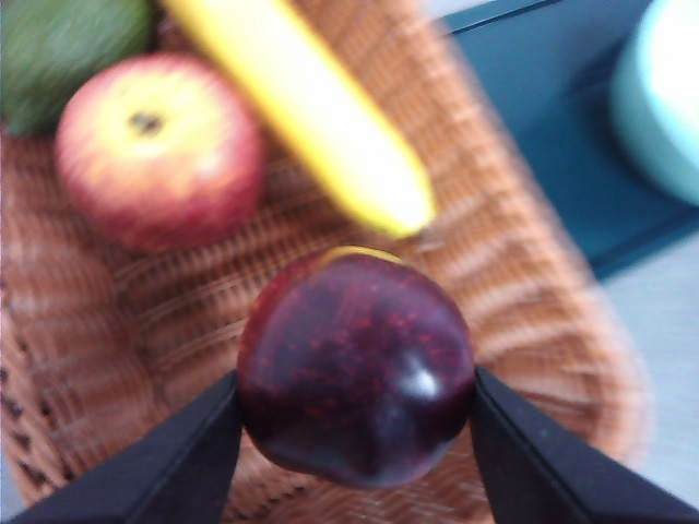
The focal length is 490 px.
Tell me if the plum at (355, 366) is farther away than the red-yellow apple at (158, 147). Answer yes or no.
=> No.
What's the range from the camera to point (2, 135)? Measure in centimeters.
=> Depth: 19.7 centimeters.
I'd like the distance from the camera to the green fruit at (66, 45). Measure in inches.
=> Close to 7.2 inches.
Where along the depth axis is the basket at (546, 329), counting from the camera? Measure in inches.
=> It's about 7.5 inches away.
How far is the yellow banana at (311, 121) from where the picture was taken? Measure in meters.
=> I'd say 0.199 meters.
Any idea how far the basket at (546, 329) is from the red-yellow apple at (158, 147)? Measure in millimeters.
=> Around 153 millimeters, point to point.
